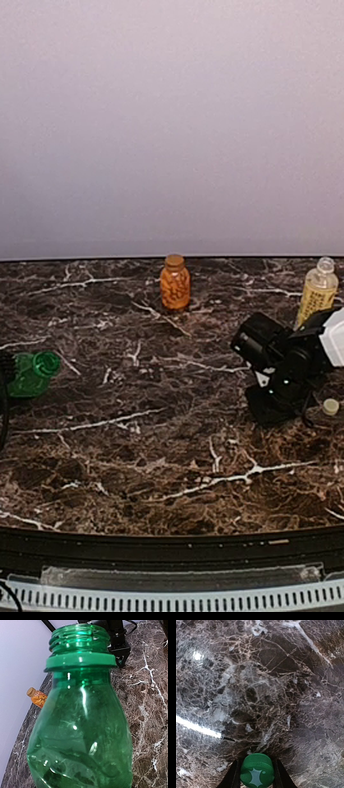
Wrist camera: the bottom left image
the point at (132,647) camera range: 44.5 cm.
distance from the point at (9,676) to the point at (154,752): 71.7 cm.
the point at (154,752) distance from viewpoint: 22.0 cm.
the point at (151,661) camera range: 35.3 cm.
